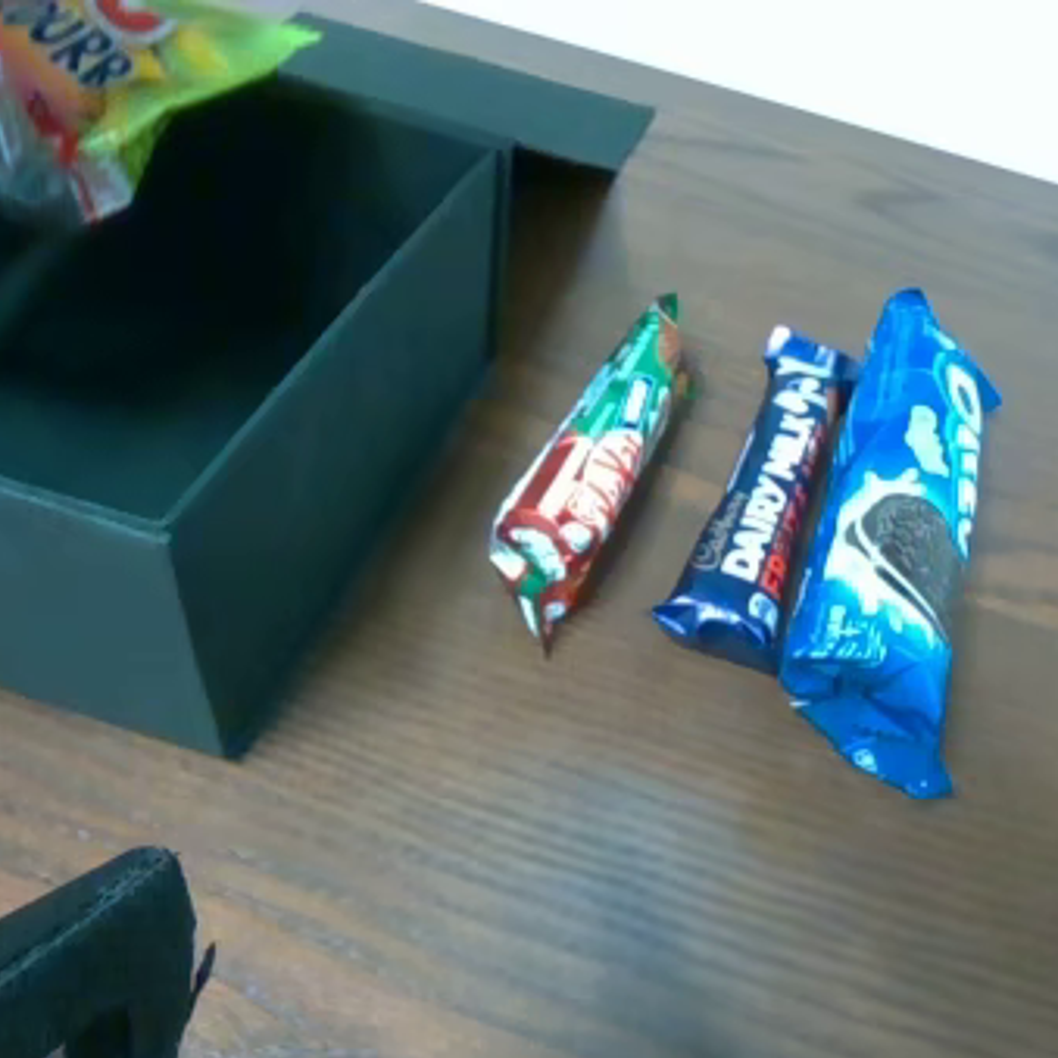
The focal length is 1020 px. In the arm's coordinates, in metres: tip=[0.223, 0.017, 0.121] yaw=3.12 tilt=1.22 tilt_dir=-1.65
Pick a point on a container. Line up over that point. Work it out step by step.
Container: pixel (23, 610)
Spot straight below the gripper: below the image
Offset right in the image ≈ -0.127 m
Offset up in the image ≈ 0.104 m
Image right, in the arm's axes = (cos(yaw), sin(yaw)) = (cos(3.12), sin(3.12)) = (-1.000, 0.022)
Image up, in the arm's axes = (-sin(yaw), cos(yaw)) = (-0.022, -1.000)
Move = offset right * image right + offset up * image up = -0.127 * (-1.000, 0.022) + 0.104 * (-0.022, -1.000) = (0.125, -0.107) m
Goal = tip + move = (0.223, 0.017) + (0.125, -0.107) = (0.348, -0.090) m
Distance to move = sqrt(0.125^2 + (-0.107)^2) = 0.165 m
Lined up before moving (within 0.02 m)? 0.165 >= 0.02, so no
